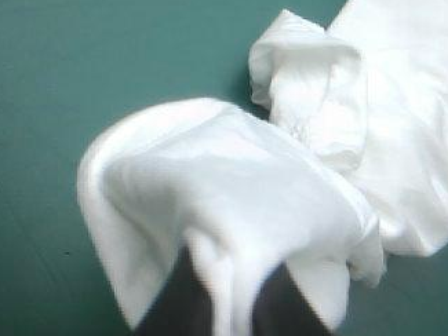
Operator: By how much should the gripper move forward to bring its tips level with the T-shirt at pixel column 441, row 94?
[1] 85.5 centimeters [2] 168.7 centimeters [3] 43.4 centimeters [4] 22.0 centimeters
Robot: 4
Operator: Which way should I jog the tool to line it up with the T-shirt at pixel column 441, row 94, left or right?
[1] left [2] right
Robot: 2
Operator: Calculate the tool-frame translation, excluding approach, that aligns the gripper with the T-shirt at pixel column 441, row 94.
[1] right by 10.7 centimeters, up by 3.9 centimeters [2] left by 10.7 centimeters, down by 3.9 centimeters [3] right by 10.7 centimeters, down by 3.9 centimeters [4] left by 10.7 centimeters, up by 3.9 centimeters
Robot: 3
